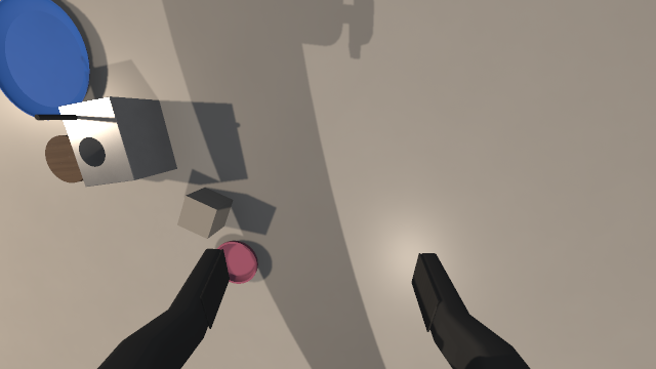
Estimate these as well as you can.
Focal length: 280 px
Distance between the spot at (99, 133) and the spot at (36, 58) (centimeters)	16 centimetres
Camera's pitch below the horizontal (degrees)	74°
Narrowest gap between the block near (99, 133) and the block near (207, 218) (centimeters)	4 centimetres
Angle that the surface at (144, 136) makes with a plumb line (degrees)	0°
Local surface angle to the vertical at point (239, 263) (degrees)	90°
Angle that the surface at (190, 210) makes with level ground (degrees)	0°
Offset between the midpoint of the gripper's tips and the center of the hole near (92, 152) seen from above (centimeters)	25 centimetres
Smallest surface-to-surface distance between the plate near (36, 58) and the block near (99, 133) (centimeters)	3 centimetres
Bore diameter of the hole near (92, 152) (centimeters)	3 centimetres
